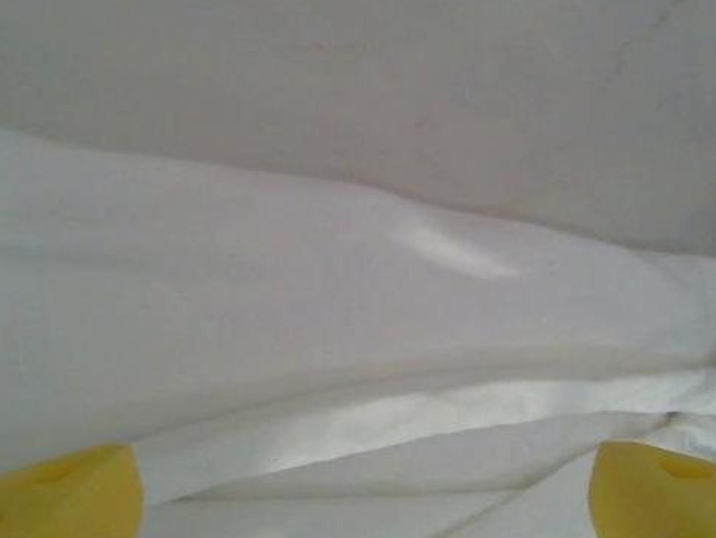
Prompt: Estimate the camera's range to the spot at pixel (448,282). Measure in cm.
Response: 24.3 centimeters

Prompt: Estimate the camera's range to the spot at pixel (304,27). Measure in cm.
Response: 22.2 centimeters

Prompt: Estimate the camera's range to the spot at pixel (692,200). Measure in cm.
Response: 33.7 centimeters

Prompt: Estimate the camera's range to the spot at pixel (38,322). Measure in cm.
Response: 17.0 centimeters

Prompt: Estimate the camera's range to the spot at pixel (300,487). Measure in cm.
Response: 20.4 centimeters

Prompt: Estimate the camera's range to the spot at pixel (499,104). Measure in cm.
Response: 26.9 centimeters

